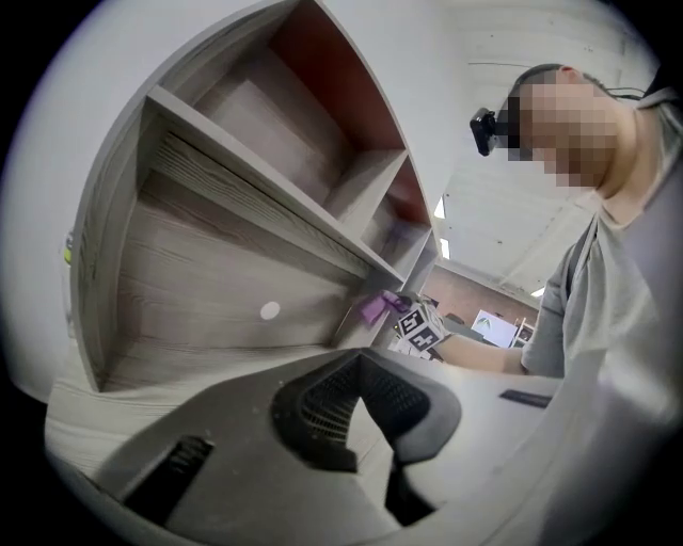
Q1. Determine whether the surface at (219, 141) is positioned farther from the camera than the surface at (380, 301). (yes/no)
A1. No

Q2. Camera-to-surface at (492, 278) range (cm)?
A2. Roughly 388.2 centimetres

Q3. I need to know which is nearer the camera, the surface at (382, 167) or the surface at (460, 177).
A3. The surface at (382, 167)

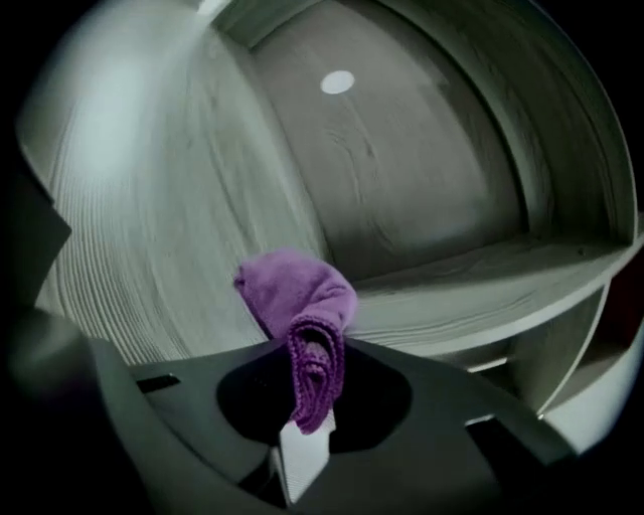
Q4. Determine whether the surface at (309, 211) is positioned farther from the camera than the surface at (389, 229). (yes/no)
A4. Yes

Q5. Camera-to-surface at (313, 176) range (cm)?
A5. Roughly 20.8 centimetres

